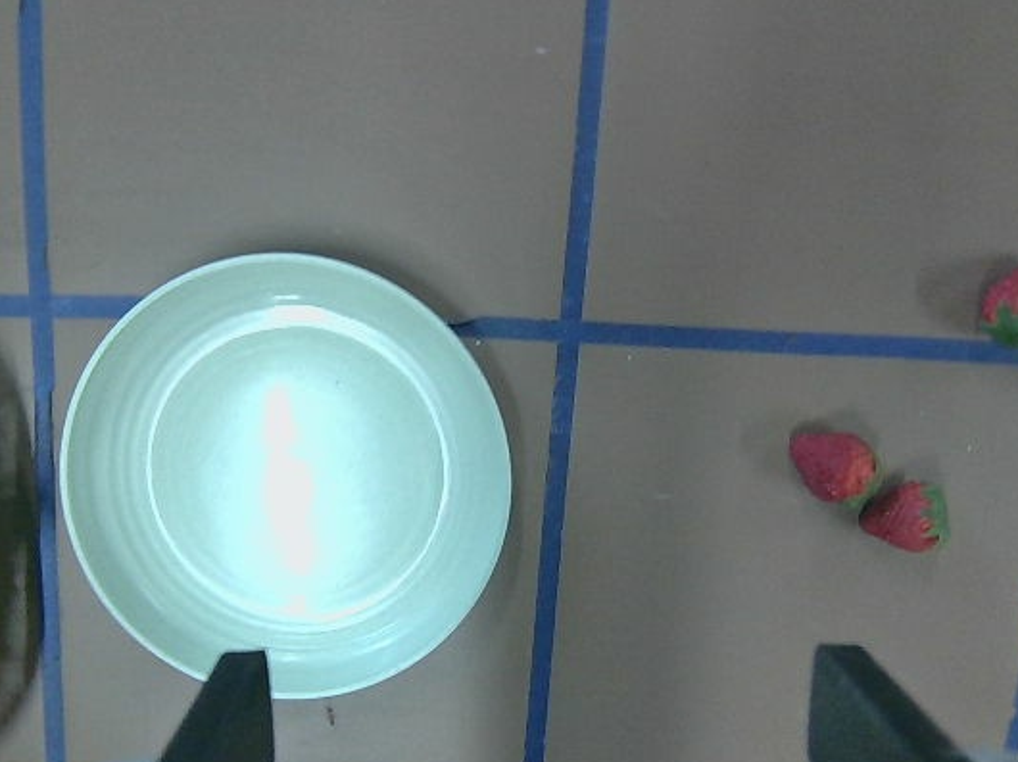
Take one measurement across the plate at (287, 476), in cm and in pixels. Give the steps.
True size ≈ 19.7 cm
Opposite edges: (65, 422), (507, 525)
Size in the image = √((507 − 65)² + (525 − 422)²) = 454 px
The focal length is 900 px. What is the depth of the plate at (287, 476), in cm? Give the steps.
Distance from the camera = focal length × true size / size in the image = 900 × 19.7 / 454 = 39.1 cm
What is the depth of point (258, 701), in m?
0.136
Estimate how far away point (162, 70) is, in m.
0.382
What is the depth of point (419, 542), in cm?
41.6
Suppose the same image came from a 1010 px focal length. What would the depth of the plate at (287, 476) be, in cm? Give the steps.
Distance from the camera = focal length × true size / size in the image = 1010 × 19.7 / 454 = 43.8 cm
